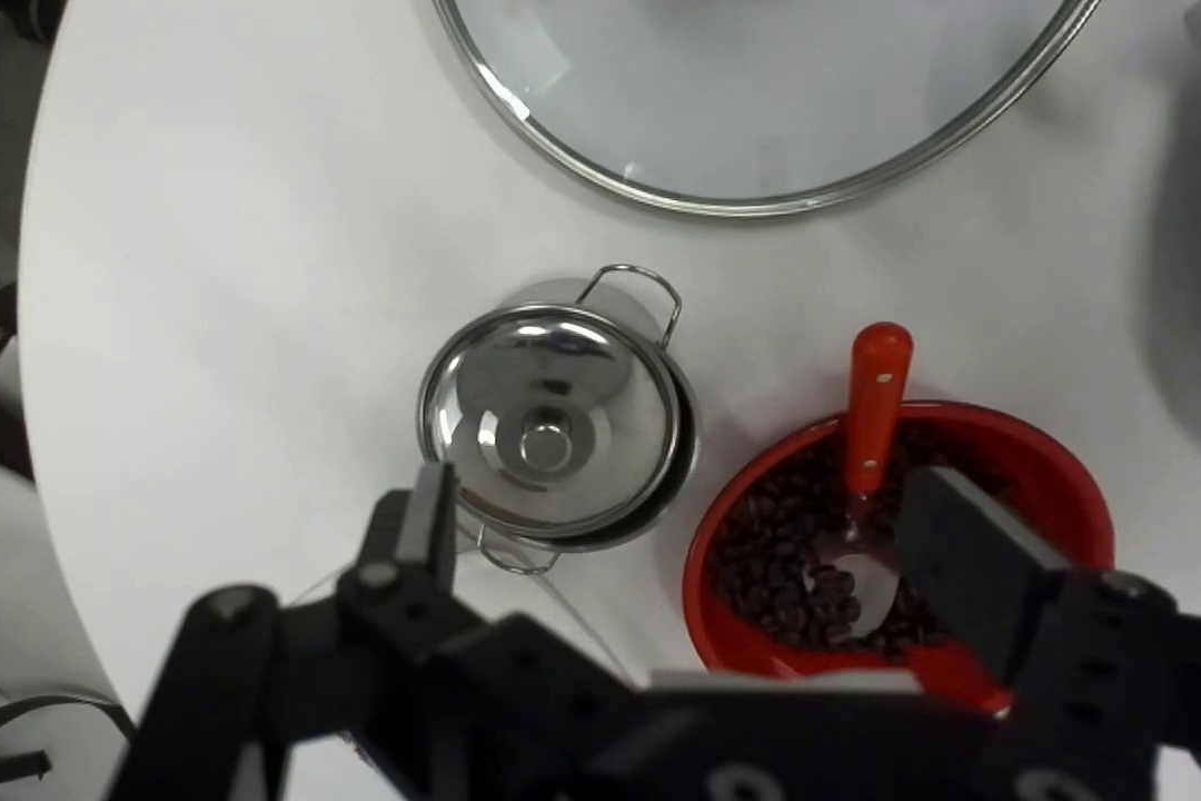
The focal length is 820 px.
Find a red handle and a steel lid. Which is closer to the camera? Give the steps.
Red handle: at (883, 340), depth ≈ 25.1 cm
Steel lid: at (547, 407), depth ≈ 28.8 cm
Compare the depths: 25.1 < 28.8
Closer to the camera: red handle
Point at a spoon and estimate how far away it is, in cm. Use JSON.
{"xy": [854, 549], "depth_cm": 36.1}
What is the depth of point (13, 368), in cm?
70.8
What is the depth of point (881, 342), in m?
0.251
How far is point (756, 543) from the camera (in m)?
0.354
